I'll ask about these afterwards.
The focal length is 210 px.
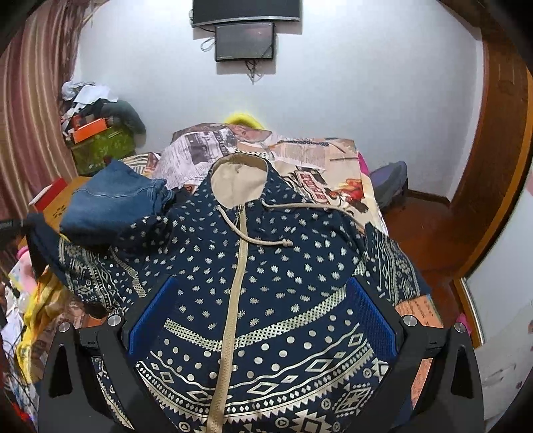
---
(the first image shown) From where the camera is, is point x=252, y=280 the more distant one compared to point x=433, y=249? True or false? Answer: False
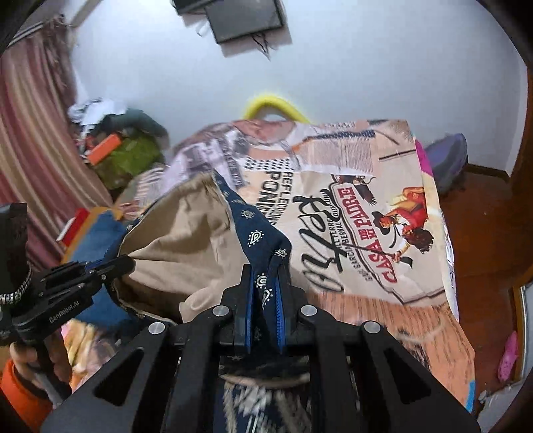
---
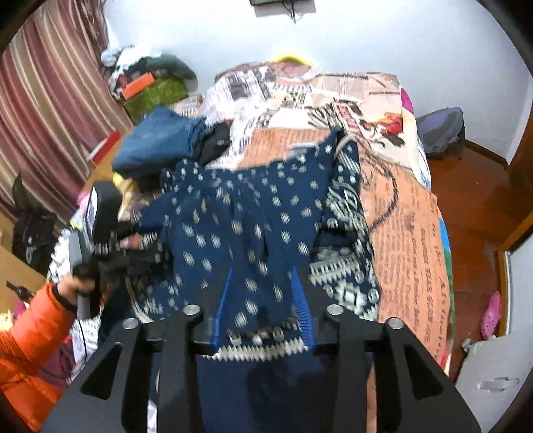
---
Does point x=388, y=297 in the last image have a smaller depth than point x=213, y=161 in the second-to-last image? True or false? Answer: True
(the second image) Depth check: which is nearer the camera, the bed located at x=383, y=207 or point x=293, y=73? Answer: bed located at x=383, y=207
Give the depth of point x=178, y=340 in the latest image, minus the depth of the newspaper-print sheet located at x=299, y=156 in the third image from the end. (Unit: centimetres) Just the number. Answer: -63.2
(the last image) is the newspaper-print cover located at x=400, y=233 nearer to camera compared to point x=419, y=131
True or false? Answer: True
